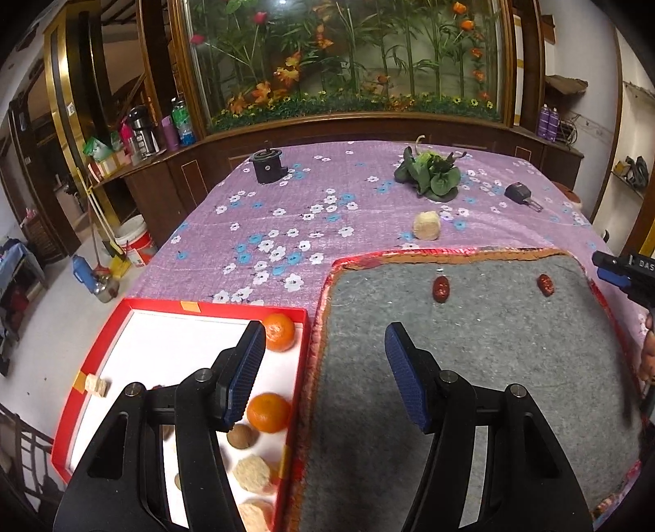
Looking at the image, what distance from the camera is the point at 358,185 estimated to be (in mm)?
459

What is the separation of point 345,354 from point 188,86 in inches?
61.01

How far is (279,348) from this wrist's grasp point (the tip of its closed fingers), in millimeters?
98

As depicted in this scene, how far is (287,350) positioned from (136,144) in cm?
185.5

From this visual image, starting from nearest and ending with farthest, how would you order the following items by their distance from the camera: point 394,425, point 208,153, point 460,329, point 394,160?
point 394,425 → point 460,329 → point 394,160 → point 208,153

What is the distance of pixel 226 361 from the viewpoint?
0.084 metres

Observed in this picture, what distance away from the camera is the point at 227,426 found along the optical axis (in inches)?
2.46

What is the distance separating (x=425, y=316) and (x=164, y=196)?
1610mm

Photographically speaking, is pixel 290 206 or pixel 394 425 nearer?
pixel 394 425

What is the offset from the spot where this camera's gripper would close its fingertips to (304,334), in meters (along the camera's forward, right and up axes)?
(0.082, -0.017, -0.023)

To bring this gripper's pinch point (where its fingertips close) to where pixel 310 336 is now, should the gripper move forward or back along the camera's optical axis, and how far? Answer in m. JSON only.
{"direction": "forward", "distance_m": 0.097}

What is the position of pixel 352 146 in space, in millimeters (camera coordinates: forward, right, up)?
(624, 75, 327)

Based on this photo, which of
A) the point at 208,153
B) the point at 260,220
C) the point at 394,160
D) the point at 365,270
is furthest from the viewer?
the point at 208,153

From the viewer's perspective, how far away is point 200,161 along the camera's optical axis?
1.283 m

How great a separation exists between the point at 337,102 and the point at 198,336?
4.391 ft

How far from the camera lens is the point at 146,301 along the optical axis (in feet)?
0.849

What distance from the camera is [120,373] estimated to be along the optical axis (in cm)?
20.2

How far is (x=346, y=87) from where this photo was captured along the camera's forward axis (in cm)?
108.8

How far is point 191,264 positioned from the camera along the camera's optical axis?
1.115 feet

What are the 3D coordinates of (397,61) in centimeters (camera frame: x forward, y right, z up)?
(96.3, 38.7, 109.1)

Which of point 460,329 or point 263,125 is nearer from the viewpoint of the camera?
point 460,329

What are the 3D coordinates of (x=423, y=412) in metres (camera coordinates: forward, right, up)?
(0.064, 0.030, -0.044)

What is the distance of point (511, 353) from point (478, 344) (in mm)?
39

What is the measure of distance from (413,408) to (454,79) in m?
1.591

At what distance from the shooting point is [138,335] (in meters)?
0.245

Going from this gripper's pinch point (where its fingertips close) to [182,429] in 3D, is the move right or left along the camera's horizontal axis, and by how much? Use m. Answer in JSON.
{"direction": "left", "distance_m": 0.038}
